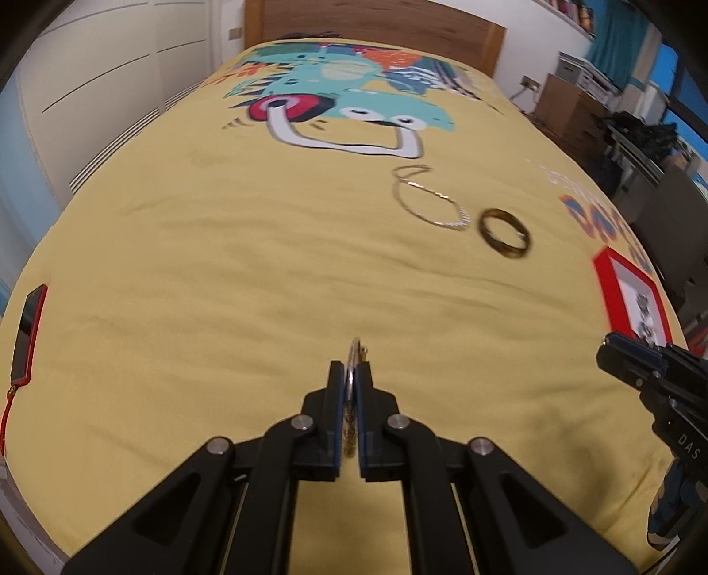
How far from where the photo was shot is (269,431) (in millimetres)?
75

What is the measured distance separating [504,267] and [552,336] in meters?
0.093

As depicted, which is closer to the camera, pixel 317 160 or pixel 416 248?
pixel 416 248

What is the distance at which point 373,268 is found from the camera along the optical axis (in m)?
0.247

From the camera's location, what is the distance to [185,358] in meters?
0.187

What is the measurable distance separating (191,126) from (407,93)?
599 millimetres

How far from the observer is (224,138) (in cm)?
37.5

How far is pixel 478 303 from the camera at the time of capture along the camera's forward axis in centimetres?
23.7

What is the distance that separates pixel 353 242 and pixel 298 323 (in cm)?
9.8

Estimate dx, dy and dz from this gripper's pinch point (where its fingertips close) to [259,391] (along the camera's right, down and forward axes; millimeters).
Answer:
(-66, 34, 52)

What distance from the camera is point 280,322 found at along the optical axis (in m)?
0.214

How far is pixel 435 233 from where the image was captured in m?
0.276

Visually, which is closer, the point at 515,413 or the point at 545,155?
the point at 515,413

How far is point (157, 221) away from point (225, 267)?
141 mm

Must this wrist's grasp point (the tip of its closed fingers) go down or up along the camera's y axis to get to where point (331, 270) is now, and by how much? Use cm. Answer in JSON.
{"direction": "up", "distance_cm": 5.9}

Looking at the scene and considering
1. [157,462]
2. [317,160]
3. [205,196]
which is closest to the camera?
[157,462]

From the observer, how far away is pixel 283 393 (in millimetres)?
184

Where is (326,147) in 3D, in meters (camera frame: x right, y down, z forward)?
(-0.036, -0.221, 0.356)

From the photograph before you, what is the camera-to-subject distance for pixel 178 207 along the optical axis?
0.913 feet

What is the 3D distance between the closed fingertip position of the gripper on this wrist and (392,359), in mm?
83

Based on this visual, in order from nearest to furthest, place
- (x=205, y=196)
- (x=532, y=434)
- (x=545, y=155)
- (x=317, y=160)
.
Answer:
(x=532, y=434), (x=205, y=196), (x=317, y=160), (x=545, y=155)

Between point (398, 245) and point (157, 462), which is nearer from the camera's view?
point (157, 462)

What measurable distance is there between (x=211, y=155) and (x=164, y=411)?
0.368 m

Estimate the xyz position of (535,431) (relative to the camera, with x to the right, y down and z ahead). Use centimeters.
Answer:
(16.0, 11.6, 17.4)

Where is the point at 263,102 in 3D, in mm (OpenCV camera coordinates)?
(-195, -435, 469)

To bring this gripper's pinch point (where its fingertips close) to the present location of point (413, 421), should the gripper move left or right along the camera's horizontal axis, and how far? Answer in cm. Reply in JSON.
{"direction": "right", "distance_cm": 2.0}

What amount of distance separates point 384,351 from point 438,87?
1061 mm
